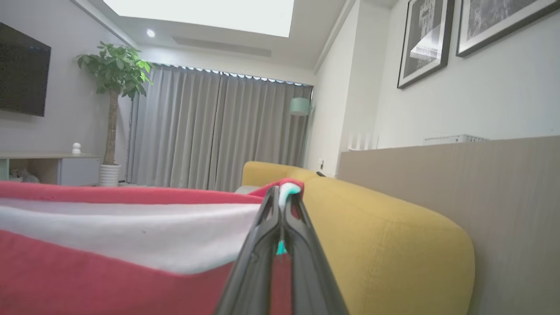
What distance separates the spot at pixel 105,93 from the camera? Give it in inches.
113 in
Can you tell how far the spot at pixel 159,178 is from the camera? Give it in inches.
140 in
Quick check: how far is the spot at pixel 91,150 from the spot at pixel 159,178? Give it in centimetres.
100 cm
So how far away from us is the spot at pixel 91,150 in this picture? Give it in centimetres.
277 cm
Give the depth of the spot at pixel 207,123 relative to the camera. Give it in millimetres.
3541 mm
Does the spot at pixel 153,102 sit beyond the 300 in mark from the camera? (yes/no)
No
